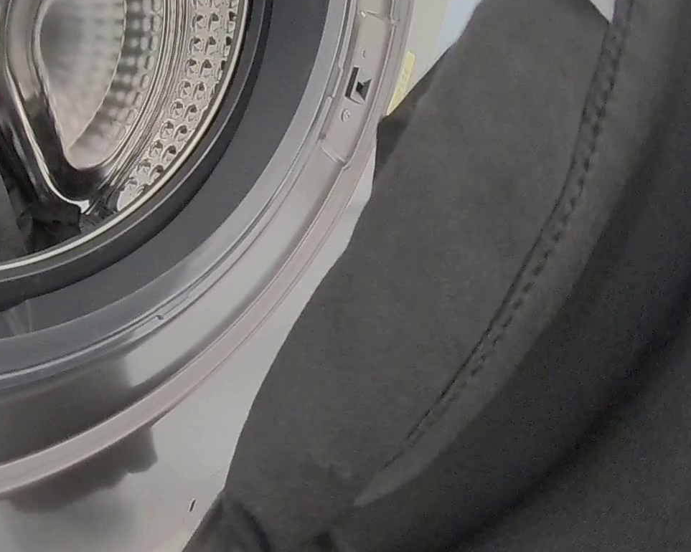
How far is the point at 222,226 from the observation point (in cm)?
19.6

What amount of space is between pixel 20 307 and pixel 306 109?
0.193 m

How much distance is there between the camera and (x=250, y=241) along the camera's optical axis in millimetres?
218

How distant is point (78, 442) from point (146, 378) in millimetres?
54

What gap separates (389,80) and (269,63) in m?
0.099

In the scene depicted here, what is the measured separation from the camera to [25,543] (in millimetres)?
139

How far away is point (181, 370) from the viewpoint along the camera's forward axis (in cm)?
21.2

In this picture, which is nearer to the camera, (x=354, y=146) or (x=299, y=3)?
(x=299, y=3)

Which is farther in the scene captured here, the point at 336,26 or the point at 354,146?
the point at 354,146

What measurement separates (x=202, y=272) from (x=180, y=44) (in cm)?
34.8

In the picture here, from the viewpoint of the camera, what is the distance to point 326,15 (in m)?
0.185

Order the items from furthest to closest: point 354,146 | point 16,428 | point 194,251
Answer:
point 354,146 → point 194,251 → point 16,428

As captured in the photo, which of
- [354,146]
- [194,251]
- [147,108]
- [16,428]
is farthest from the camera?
[147,108]

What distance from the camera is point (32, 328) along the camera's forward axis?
125mm

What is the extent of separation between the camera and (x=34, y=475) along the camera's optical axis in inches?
5.24

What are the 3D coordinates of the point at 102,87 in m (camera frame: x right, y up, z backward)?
(-0.273, 0.229, -0.347)

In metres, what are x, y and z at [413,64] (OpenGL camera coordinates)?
(0.062, 0.172, -0.287)

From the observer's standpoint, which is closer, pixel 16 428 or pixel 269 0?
pixel 16 428

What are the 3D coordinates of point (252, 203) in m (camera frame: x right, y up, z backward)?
(-0.052, 0.042, -0.206)

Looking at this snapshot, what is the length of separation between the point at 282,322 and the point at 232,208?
114 millimetres

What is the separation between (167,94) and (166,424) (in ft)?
1.235

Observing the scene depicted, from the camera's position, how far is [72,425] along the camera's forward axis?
151 mm

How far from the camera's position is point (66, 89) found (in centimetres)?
30.4
